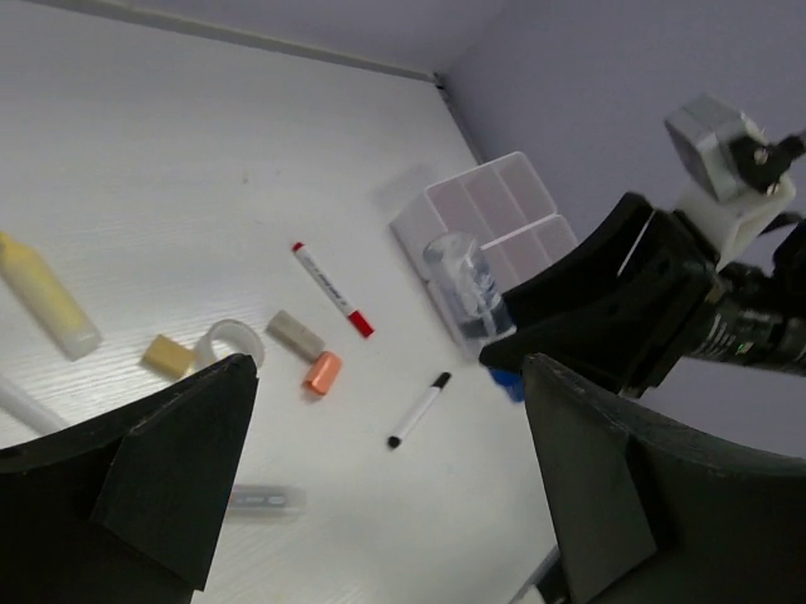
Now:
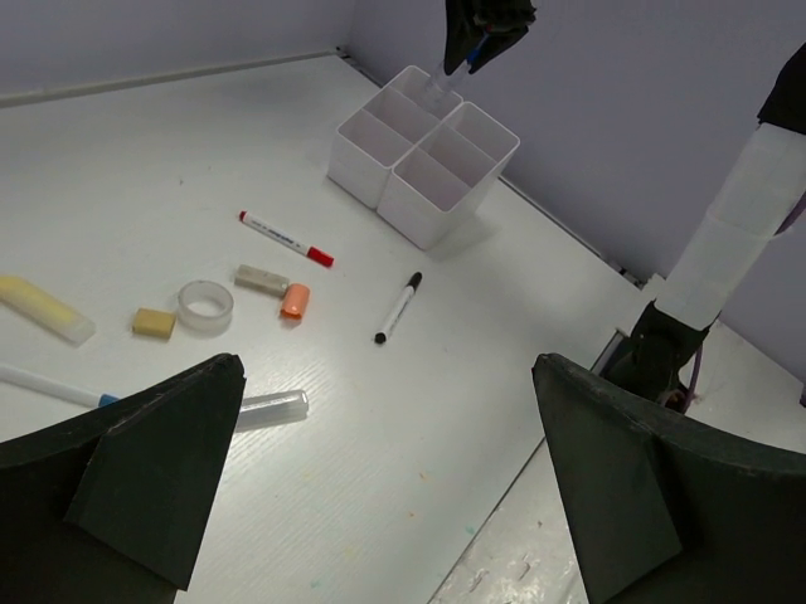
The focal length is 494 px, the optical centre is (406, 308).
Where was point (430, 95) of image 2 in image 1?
[528, 192]
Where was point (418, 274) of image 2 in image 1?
[447, 375]
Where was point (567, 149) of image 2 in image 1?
hidden
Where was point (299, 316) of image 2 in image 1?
[322, 392]
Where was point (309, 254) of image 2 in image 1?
[351, 317]
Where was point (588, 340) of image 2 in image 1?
hidden
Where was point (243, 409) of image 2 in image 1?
[238, 502]
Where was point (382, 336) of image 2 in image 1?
[396, 440]
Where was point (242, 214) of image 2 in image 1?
[297, 246]
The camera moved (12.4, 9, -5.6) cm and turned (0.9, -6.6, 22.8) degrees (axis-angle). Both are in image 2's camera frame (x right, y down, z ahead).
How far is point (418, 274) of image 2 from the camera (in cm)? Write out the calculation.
Same point in image 1: (447, 375)
Lens distortion: small
Corrected for the turn = (447, 375) rotated by (-0.9, 6.6, -22.8) degrees = (529, 351)
Parallax in x = 529 - 418 = 111 px
Pixels from centre = 529 - 406 = 123 px
Depth = (focal length * move right - pixels from centre * move ahead) / parallax = (494 * 12.4 - 123 * (-5.6)) / 111 = (6125.6 - (-688.8)) / 111 = 6814.4 / 111 = 61.4 cm
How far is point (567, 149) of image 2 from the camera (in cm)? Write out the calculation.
Same point in image 1: hidden, so can't triangulate
Depth by eye ~ 80.7 cm
